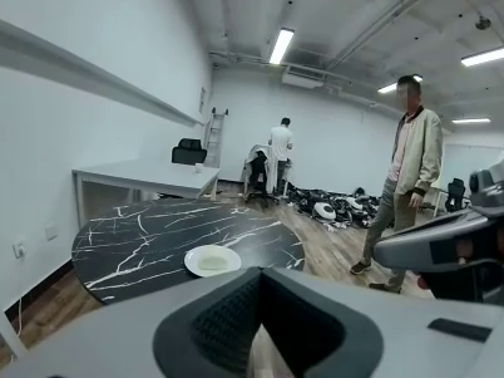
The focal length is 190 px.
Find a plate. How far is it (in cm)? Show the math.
Pixel: (211, 260)
Opposite edges: (184, 261), (241, 261)
Apparent span = 241 - 184 = 57 px
Real span: about 15.5 cm
Distance = focal length * real span / apparent span = 190 * 15.5 / 57 = 51.7 cm
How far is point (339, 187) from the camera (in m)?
5.092
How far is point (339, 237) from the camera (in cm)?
247.0
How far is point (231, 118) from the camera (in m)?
4.543
